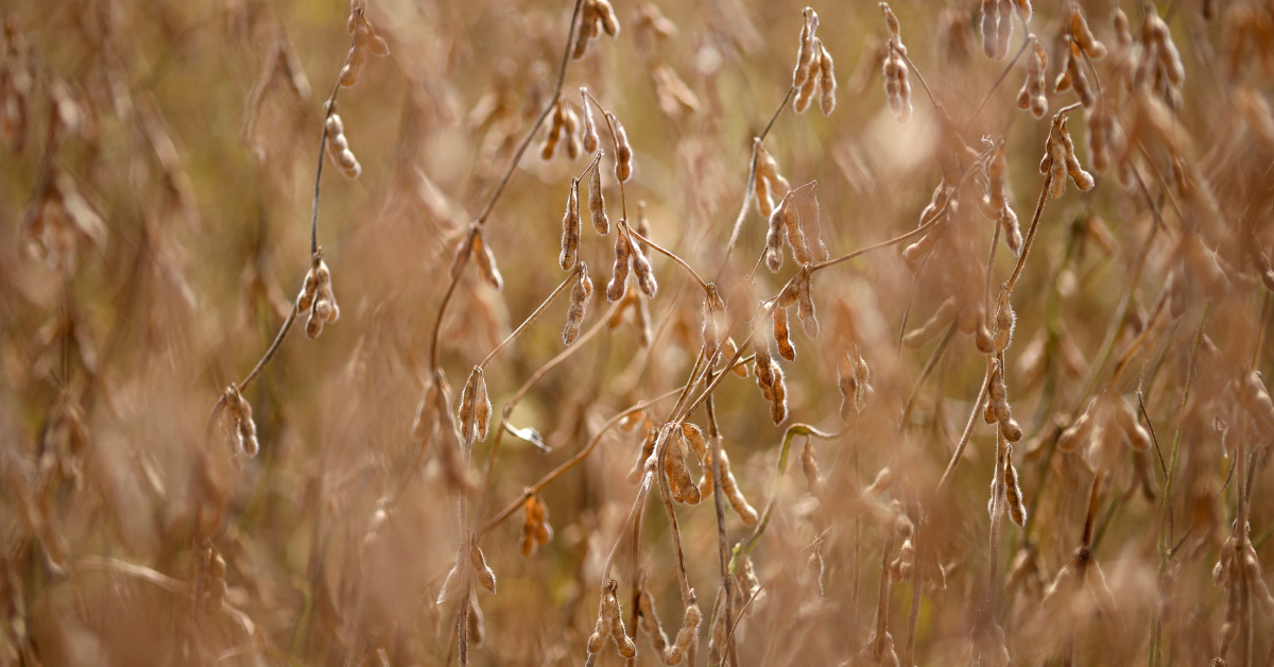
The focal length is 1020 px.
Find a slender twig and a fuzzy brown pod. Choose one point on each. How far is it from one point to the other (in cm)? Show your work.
Slender twig: at (535, 313), depth ≈ 50.7 cm
Fuzzy brown pod: at (571, 228), depth ≈ 54.1 cm
Offset across the image ≈ 4.9 cm
Depth offset = 54.1 - 50.7 = 3.4 cm
Total distance = sqrt(offset across the image^2 + depth offset^2) = sqrt(4.9^2 + 3.4^2) = 6.0 cm
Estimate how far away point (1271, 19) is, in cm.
47.4
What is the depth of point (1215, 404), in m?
0.504
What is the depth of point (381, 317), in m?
0.645
